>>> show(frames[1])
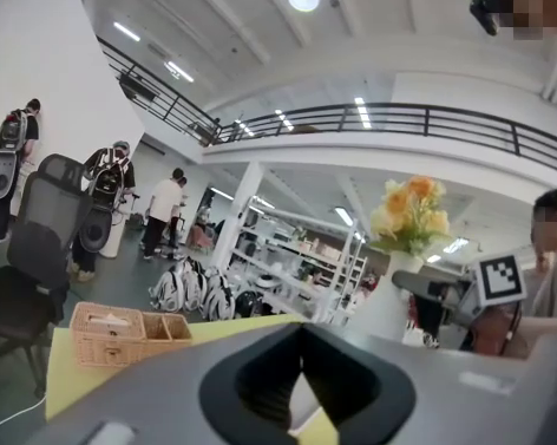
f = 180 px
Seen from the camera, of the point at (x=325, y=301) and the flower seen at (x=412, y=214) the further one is the point at (x=325, y=301).
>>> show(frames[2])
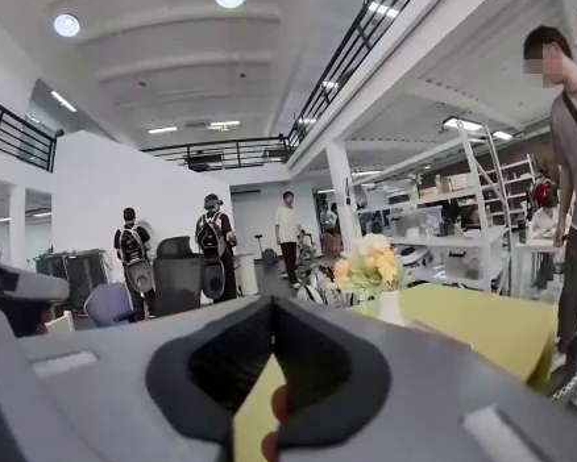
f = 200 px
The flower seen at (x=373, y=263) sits 0.5 metres from the camera.
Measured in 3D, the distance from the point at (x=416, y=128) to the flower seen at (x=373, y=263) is 4.5 metres.
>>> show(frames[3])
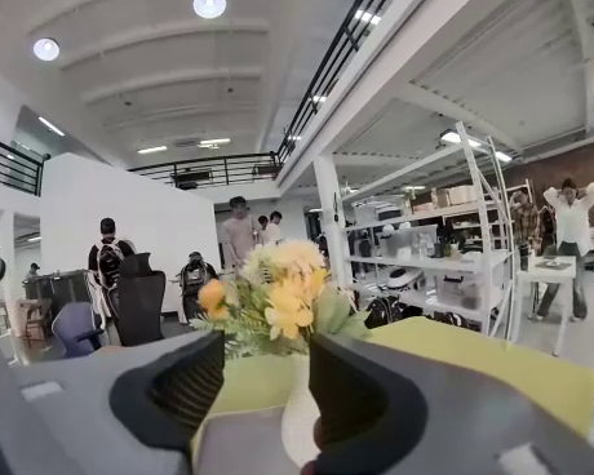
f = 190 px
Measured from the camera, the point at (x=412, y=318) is 0.7 metres away.
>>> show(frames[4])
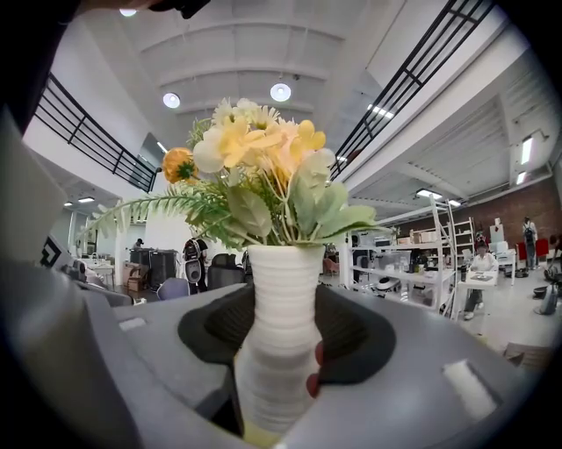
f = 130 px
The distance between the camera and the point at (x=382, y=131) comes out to 1.5 metres.
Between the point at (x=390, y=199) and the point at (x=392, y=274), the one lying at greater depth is the point at (x=390, y=199).
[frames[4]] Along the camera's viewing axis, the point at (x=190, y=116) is 3.9 metres out.
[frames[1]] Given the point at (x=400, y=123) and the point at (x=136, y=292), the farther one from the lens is the point at (x=400, y=123).
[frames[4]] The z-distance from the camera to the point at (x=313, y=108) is 4.3 metres.
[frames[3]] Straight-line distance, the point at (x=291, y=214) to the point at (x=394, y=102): 4.4 metres.
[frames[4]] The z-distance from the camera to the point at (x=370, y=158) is 2.0 metres.
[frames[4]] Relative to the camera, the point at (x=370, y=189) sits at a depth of 3.2 metres.
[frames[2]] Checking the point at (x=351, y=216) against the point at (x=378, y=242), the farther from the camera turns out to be the point at (x=351, y=216).
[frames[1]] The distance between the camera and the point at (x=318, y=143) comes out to 2.5 metres.
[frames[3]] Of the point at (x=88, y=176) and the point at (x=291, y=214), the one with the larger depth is the point at (x=291, y=214).
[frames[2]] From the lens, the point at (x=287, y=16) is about 3.3 metres away.
